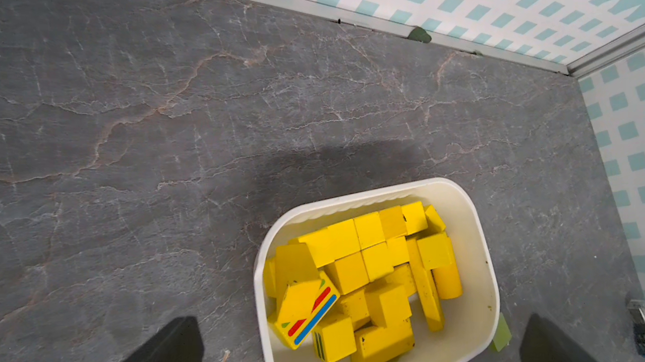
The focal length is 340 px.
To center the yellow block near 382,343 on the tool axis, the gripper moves 2.3 centimetres to the right and 20.6 centimetres down.
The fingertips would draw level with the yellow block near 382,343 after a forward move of 14.0 centimetres.
